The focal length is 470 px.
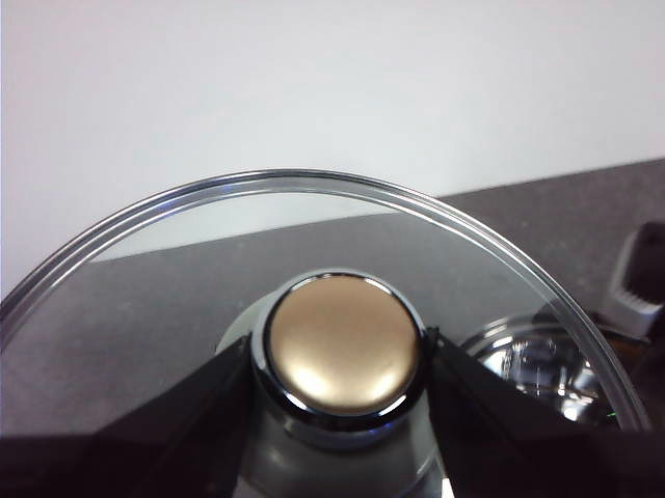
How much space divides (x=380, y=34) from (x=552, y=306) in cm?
59.0

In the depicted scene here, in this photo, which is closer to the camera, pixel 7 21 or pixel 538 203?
pixel 7 21

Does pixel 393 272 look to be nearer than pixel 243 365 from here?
No

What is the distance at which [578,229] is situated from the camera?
2.348 feet

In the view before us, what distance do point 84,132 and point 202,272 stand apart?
0.869 feet

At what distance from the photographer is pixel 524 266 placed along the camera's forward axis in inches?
7.39

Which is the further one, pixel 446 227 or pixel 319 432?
pixel 446 227

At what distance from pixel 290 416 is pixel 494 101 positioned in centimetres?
74.9

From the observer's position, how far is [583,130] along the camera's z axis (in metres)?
0.79

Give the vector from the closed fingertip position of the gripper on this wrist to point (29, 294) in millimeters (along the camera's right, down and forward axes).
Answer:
(-109, -11, 34)

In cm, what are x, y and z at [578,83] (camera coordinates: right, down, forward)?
(37.4, -26.2, 74.6)

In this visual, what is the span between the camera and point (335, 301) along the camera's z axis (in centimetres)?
11.4

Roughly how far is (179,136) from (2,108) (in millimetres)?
229

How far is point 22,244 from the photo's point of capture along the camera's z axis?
769mm

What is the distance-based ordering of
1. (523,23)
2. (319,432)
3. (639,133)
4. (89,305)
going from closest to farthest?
(319,432)
(523,23)
(89,305)
(639,133)

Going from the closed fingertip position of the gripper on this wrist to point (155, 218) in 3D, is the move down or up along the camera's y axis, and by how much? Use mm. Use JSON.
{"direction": "up", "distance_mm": 39}

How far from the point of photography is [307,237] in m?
0.81

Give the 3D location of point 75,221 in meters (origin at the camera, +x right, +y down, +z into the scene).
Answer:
(-0.421, -0.045, 0.753)

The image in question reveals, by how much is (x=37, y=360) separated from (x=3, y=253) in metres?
0.23

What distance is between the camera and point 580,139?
804 millimetres

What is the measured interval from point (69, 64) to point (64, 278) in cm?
57.0

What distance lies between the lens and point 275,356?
10.4 cm

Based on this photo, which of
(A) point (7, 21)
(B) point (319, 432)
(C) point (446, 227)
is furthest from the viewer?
(A) point (7, 21)

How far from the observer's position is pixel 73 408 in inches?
22.69

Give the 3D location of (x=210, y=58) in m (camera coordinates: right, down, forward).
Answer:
(-0.180, -0.265, 0.657)

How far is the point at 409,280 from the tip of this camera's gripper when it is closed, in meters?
0.56

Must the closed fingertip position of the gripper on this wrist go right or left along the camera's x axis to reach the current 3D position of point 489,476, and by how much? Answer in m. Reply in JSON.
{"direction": "right", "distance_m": 0.027}
